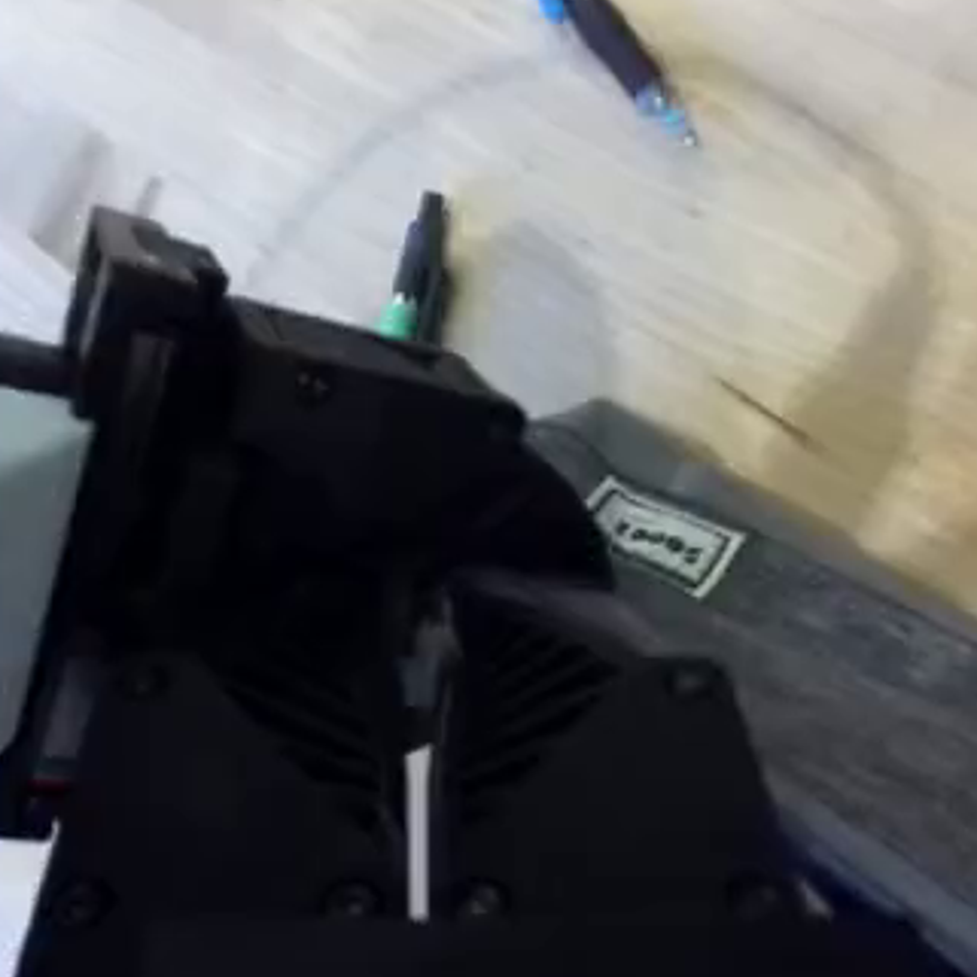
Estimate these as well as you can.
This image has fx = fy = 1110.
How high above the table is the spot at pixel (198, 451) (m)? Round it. 0.16m
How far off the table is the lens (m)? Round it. 0.30m
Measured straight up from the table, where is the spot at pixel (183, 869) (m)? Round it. 0.22m
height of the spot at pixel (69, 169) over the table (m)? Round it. 0.00m
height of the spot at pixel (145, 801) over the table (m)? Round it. 0.21m
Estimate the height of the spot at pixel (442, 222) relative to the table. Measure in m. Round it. 0.00m
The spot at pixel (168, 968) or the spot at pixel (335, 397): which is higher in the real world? the spot at pixel (168, 968)
